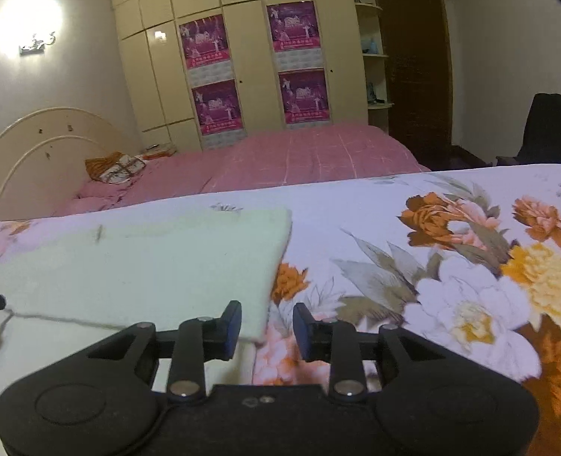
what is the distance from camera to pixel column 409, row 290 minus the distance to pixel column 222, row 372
About 4.1 centimetres.
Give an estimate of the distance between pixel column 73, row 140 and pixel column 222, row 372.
About 201.3 centimetres.
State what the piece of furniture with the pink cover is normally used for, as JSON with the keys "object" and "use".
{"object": "bed", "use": "sleeping or resting"}
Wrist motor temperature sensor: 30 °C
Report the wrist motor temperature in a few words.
30 °C
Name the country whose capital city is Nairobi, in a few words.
Kenya
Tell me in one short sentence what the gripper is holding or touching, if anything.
The gripper does not appear to be holding anything.
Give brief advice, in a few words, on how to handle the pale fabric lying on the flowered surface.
Pinch an edge and lift gently.
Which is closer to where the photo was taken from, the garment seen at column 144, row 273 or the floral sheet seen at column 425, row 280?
The floral sheet.
